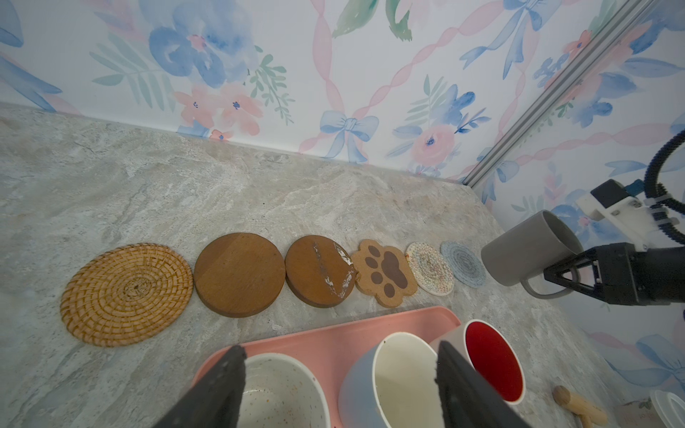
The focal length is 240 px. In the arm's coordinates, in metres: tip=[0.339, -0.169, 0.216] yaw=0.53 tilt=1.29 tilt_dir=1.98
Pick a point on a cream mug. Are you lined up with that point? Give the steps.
Cream mug: at (281, 392)
Spot straight below the gripper: (258, 425)
Offset right in the image: about 0.011 m
Offset up in the image: about 0.019 m
Image right, in the arm's axes = (cos(yaw), sin(yaw)) = (cos(0.53), sin(0.53)) = (0.863, 0.506)
Image up, in the arm's axes = (-sin(yaw), cos(yaw)) = (-0.506, 0.863)
Move = offset right * image right + offset up * image up = 0.011 * (0.863, 0.506) + 0.019 * (-0.506, 0.863) = (0.000, 0.022) m
New position = tip + move = (0.339, -0.169) + (0.000, 0.022) = (0.339, -0.147) m
Distance to move = sqrt(0.000^2 + 0.022^2) = 0.022 m
Lined up (within 0.02 m)? 0.022 >= 0.02, so no
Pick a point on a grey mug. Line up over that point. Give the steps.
Grey mug: at (527, 248)
Spot straight below the gripper: (258, 425)
Offset right in the image: about 0.352 m
Offset up in the image: about 0.204 m
Image right, in the arm's axes = (cos(yaw), sin(yaw)) = (cos(0.53), sin(0.53)) = (0.863, 0.506)
Image up, in the arm's axes = (-sin(yaw), cos(yaw)) = (-0.506, 0.863)
Move = offset right * image right + offset up * image up = 0.352 * (0.863, 0.506) + 0.204 * (-0.506, 0.863) = (0.201, 0.354) m
New position = tip + move = (0.339, -0.169) + (0.201, 0.354) = (0.540, 0.185) m
Distance to move = sqrt(0.201^2 + 0.354^2) = 0.407 m
Already lined up (within 0.02 m)? 0.407 >= 0.02, so no
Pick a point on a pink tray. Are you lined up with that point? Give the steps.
Pink tray: at (333, 330)
Spot straight below the gripper: (258, 425)
Offset right in the image: about 0.071 m
Offset up in the image: about 0.090 m
Image right, in the arm's axes = (cos(yaw), sin(yaw)) = (cos(0.53), sin(0.53)) = (0.863, 0.506)
Image up, in the arm's axes = (-sin(yaw), cos(yaw)) = (-0.506, 0.863)
Move = offset right * image right + offset up * image up = 0.071 * (0.863, 0.506) + 0.090 * (-0.506, 0.863) = (0.016, 0.114) m
New position = tip + move = (0.339, -0.169) + (0.016, 0.114) = (0.355, -0.055) m
Distance to move = sqrt(0.016^2 + 0.114^2) = 0.115 m
Lined up (within 0.02 m)? 0.115 >= 0.02, so no
